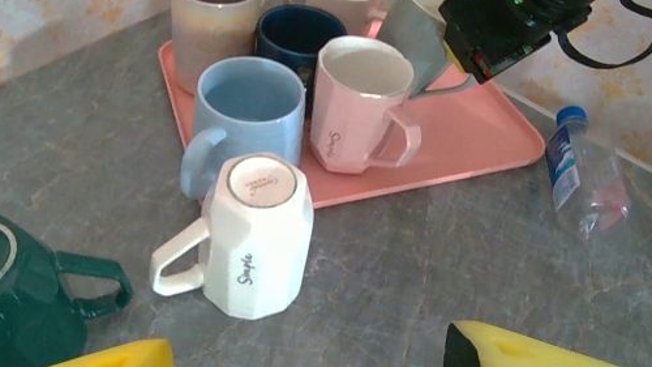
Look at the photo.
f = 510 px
For which would a laser rangefinder at the camera measure a longer light flight time: the light blue mug located at 248,98 or the white mug located at 253,229?
The light blue mug.

Comparing closeness to the camera, which of these claims is a mistake: the white mug located at 253,229 is nearer or the light blue mug located at 248,98 is nearer?
The light blue mug is nearer.

